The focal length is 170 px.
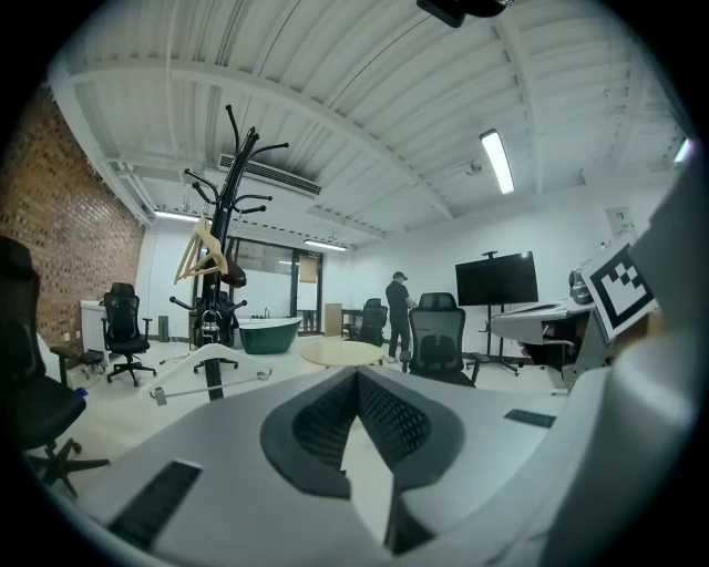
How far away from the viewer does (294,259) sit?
6.56 metres

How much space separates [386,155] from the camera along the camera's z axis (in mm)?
2304

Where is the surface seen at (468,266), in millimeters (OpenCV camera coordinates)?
(2459, -304, 3312)

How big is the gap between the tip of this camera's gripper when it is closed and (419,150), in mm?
3318

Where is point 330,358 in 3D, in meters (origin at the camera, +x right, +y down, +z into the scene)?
(-0.222, 0.666, 1.338)

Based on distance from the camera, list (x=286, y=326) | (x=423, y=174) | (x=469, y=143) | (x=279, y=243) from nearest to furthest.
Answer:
1. (x=469, y=143)
2. (x=423, y=174)
3. (x=286, y=326)
4. (x=279, y=243)

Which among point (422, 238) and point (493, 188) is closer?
point (493, 188)

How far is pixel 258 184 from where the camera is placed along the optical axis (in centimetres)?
256.5

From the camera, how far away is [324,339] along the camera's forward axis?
6.17 m

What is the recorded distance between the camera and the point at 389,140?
85.54 inches

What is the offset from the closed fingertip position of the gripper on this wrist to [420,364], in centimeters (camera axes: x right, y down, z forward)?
(74.3, 95.3, 168.1)

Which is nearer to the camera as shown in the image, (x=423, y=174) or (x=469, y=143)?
(x=469, y=143)

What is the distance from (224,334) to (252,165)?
3.02 metres

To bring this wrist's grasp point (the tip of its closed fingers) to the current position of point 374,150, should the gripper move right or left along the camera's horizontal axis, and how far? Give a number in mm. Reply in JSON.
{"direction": "right", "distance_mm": 266}

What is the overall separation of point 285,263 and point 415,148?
19.135ft

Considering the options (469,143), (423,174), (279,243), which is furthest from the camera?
(279,243)

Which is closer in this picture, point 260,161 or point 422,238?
point 260,161

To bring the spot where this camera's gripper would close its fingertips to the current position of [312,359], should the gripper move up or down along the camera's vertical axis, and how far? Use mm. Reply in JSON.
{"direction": "down", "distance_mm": 589}

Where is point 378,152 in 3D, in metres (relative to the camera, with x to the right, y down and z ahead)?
(0.329, -1.968, 2.200)

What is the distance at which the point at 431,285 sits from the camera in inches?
175.35

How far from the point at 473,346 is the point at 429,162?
13.377 ft

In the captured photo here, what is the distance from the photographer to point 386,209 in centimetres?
437.9

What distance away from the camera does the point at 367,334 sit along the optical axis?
360.2 centimetres

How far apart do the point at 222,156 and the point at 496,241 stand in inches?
223.87

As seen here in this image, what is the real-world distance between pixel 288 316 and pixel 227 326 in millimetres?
3735

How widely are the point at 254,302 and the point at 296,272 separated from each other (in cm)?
200.9

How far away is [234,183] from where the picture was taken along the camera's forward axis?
63.6 centimetres
